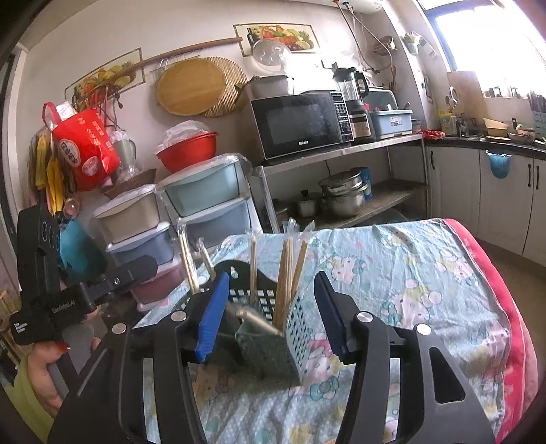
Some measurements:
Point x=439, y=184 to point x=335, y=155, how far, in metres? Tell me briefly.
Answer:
Somewhere around 0.877 m.
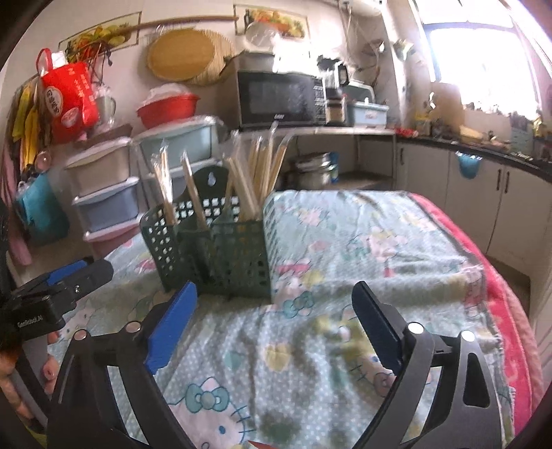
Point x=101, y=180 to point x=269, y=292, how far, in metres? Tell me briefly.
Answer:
Somewhere around 0.817 m.
